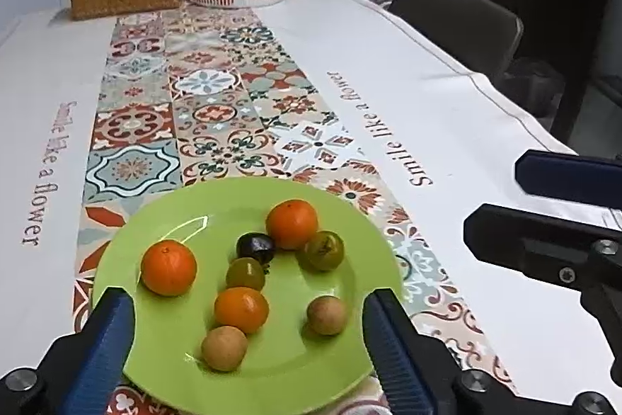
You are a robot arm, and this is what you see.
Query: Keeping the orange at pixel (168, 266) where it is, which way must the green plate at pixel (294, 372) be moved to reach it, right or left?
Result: Left
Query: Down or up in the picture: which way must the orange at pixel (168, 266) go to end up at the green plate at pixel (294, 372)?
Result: Down
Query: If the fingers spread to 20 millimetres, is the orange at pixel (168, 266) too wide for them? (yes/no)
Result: Yes
